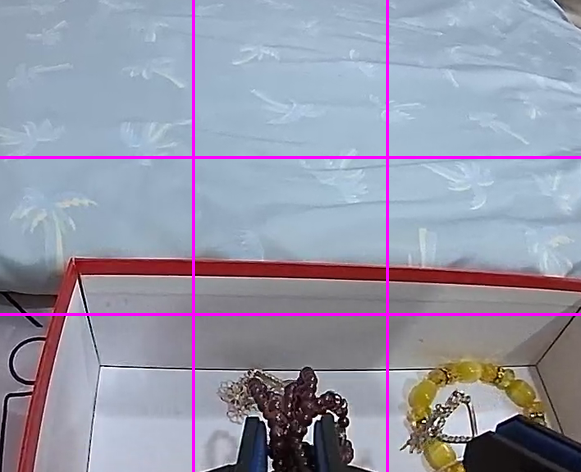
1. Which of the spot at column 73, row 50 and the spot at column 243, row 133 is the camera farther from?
the spot at column 73, row 50
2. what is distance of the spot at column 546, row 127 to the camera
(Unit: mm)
411 millimeters
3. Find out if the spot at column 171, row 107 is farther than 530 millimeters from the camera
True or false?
false
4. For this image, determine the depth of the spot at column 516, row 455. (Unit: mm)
115 millimeters
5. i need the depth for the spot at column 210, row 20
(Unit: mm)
441 millimeters
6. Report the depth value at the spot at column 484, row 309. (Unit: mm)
207 millimeters
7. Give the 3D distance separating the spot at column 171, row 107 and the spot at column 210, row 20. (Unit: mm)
181 millimeters
